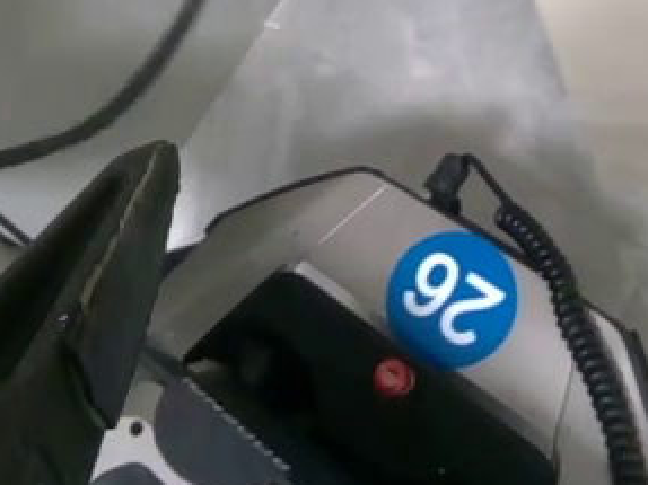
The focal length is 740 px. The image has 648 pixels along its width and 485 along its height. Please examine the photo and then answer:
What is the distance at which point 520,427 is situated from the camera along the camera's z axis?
671mm

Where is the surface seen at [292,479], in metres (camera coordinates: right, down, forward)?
(-0.018, 0.155, 0.506)

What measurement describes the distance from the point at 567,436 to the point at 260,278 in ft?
1.11

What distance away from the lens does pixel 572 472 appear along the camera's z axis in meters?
0.66

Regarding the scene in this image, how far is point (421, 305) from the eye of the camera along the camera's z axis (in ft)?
2.34

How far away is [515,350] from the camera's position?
0.68m

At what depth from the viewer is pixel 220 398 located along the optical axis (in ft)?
1.83

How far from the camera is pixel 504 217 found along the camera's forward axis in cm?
71.9

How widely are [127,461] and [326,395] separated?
250 millimetres

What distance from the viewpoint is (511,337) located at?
2.246ft

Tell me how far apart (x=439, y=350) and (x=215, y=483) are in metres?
0.28

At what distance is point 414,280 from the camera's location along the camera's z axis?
2.366ft

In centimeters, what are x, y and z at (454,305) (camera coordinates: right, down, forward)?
(12.7, 6.0, 70.2)

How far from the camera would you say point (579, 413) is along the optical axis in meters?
0.66

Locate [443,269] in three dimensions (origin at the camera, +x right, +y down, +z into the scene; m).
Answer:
(0.118, 0.026, 0.712)
